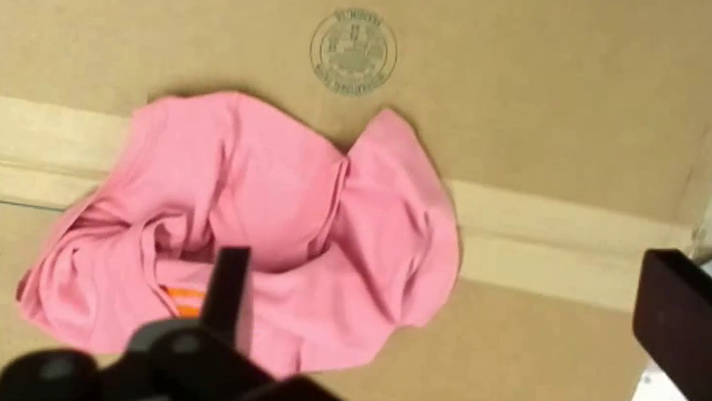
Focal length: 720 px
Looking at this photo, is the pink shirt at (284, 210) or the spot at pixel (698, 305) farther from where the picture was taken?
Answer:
the pink shirt at (284, 210)
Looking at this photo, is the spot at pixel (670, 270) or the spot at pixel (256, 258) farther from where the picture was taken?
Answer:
the spot at pixel (256, 258)
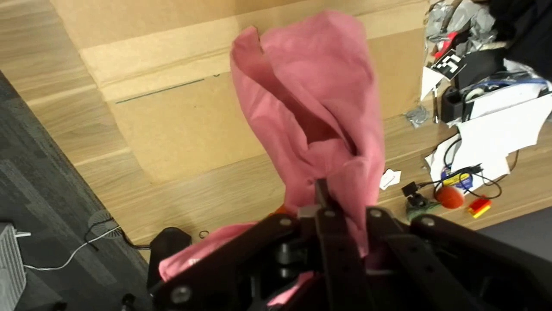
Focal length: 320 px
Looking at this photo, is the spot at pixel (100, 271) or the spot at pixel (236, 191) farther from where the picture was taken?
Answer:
the spot at pixel (100, 271)
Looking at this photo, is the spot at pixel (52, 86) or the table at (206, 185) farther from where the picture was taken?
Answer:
the table at (206, 185)
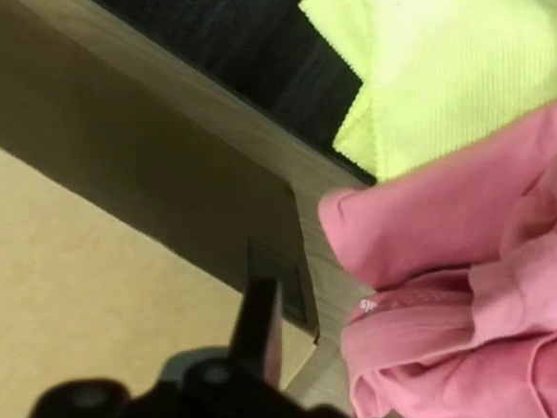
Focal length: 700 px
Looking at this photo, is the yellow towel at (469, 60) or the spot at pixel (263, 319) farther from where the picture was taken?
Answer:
the yellow towel at (469, 60)
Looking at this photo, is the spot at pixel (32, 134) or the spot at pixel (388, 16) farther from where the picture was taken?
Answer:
the spot at pixel (32, 134)
